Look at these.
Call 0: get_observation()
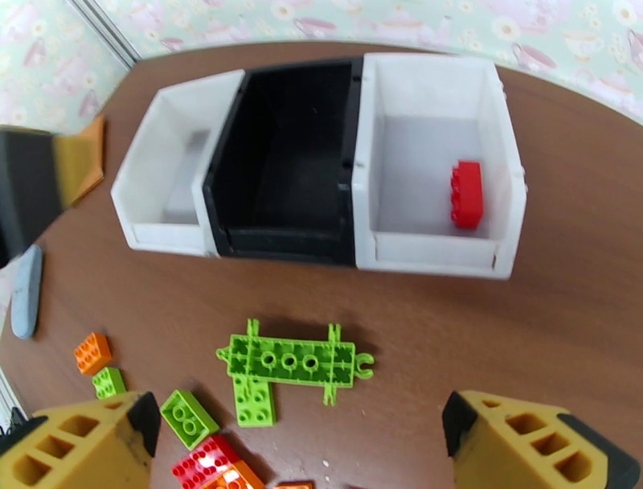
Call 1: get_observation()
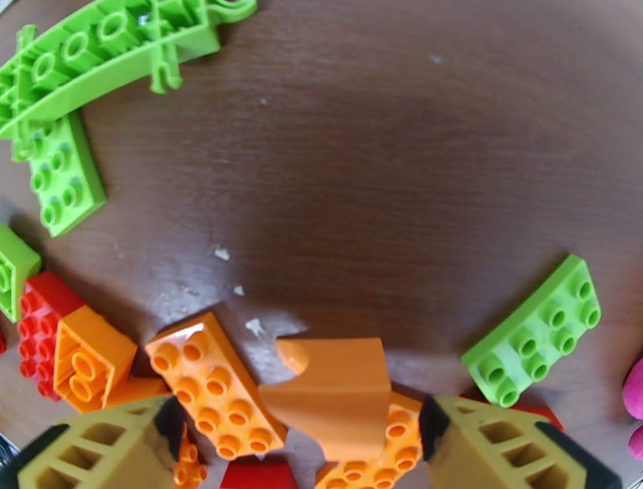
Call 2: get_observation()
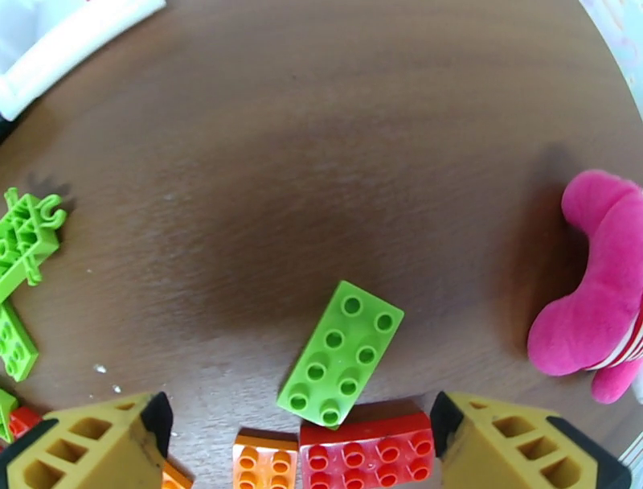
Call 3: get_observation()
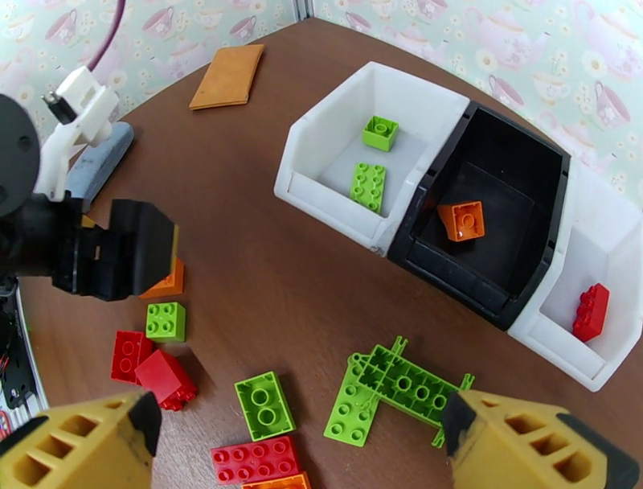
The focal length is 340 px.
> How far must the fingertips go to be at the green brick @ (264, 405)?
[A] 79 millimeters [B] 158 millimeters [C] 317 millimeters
B
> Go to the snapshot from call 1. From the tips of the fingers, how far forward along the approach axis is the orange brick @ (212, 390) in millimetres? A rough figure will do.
20 millimeters
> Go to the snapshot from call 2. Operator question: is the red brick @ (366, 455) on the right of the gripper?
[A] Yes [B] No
A
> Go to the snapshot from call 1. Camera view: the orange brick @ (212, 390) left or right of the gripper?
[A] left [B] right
A
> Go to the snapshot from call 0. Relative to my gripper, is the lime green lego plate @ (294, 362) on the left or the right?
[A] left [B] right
A
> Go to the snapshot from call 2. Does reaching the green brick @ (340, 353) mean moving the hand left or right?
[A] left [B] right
B
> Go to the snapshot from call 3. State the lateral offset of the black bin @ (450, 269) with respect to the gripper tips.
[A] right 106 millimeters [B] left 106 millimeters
A
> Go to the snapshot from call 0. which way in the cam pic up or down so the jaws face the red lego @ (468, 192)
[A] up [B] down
A
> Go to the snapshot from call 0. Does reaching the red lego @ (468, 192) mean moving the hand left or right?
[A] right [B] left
A
